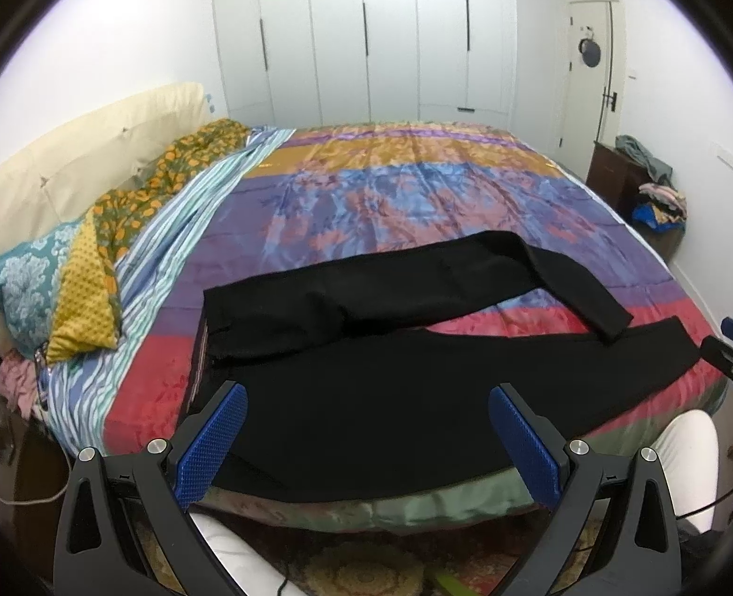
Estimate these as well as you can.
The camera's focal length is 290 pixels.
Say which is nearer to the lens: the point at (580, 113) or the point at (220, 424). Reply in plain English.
The point at (220, 424) is nearer.
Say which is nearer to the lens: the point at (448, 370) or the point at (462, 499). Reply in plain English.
The point at (462, 499) is nearer.
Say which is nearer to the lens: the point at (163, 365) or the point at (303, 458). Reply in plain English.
The point at (303, 458) is nearer.
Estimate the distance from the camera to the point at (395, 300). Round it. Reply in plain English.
The camera is 45cm from the point at (395, 300).
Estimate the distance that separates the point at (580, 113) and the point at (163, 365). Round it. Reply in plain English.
~340cm
